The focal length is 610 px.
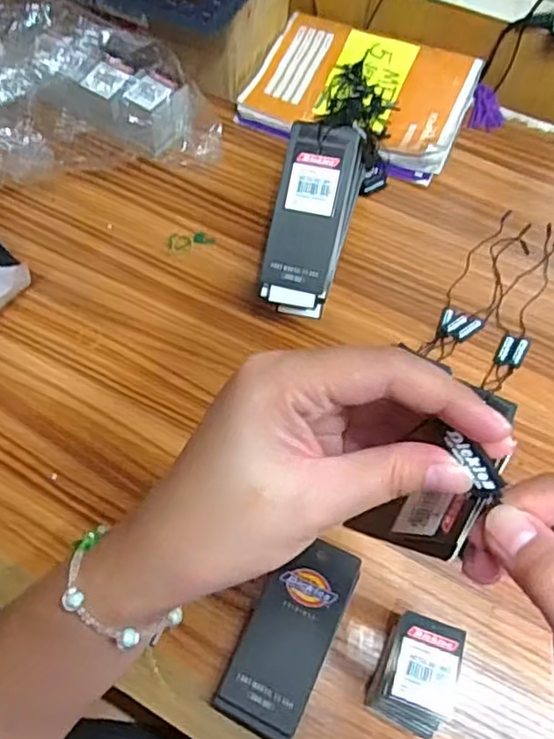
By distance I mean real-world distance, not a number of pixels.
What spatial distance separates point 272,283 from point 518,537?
11.93 inches

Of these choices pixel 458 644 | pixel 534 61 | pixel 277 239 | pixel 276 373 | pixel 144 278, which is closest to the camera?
pixel 276 373

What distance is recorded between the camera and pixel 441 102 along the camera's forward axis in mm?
595

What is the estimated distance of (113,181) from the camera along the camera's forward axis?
558 mm

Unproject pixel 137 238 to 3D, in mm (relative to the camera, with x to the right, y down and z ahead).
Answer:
(-124, -116, 540)

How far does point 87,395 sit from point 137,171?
0.751 ft

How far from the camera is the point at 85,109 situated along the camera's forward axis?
1.856 feet

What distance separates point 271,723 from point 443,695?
10.2cm

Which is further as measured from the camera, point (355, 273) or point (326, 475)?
point (355, 273)

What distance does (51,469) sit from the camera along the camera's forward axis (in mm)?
445

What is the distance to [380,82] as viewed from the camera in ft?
1.99

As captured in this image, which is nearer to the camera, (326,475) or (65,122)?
(326,475)

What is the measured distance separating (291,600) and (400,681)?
0.08 metres

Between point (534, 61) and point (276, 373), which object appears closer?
point (276, 373)

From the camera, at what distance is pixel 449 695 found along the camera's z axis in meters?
0.37

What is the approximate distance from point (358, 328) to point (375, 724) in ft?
0.92

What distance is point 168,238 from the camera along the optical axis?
0.54m

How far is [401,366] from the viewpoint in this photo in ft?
0.61

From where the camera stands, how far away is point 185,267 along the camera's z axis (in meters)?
0.53

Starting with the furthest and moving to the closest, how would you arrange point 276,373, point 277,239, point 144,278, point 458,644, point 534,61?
point 534,61 > point 144,278 > point 277,239 > point 458,644 > point 276,373

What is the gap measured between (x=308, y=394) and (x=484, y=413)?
2.06 inches

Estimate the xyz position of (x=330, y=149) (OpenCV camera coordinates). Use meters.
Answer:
(0.038, -0.160, 0.445)

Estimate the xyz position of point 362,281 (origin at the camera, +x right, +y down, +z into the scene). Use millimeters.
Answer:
(73, -76, 527)
